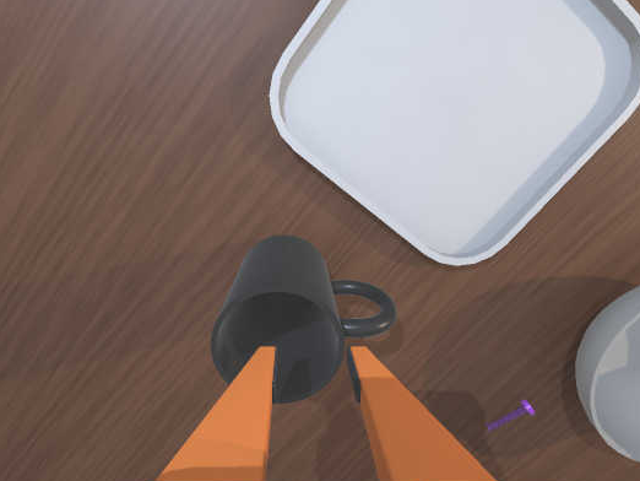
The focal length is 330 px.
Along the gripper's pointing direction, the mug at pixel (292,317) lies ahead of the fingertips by 9.3 centimeters.
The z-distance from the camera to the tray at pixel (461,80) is 21.3 centimeters.
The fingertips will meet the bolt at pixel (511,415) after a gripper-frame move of 17.4 centimeters right, 12.6 centimeters down and 9.4 centimeters forward.
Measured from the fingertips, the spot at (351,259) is 10.5 centimeters away.
